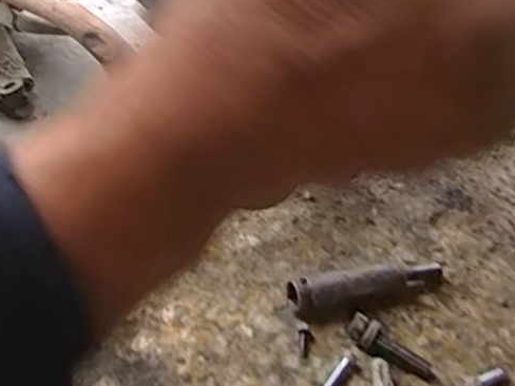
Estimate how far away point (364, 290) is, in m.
0.429
